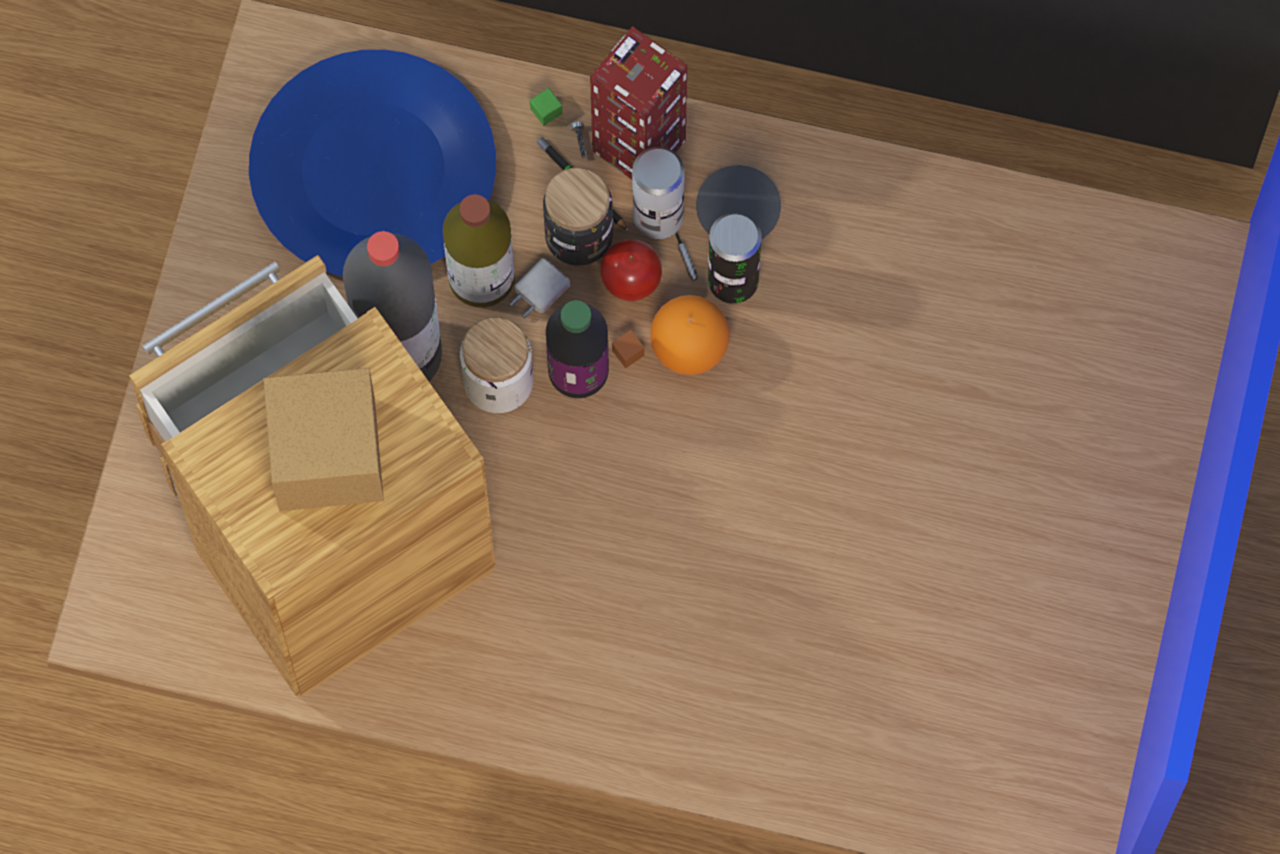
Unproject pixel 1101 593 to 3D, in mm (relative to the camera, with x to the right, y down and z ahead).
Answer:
(470, 170, 4583)

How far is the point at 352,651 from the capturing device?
452.5 cm

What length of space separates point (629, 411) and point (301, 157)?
44.6 centimetres

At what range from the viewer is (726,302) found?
4679 mm

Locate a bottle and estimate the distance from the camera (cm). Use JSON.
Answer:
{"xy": [397, 293], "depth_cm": 441.6}

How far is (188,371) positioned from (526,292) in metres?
0.470

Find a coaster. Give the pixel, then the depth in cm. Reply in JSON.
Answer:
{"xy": [739, 197], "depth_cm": 471.8}

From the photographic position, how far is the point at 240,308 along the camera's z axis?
14.189 feet

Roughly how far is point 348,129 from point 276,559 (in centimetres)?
67.5

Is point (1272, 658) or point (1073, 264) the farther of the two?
point (1272, 658)

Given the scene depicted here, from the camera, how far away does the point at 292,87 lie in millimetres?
4743

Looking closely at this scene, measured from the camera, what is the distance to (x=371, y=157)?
473.4 cm

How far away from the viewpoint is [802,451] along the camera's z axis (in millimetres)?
4633

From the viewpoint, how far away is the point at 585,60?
5474 mm

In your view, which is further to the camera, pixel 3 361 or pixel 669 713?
pixel 3 361

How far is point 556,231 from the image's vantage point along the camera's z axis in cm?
461.9

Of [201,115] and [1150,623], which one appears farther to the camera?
[201,115]

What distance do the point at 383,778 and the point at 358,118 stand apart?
853 millimetres

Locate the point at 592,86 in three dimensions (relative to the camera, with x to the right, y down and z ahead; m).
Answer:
(-0.048, -0.346, 4.569)
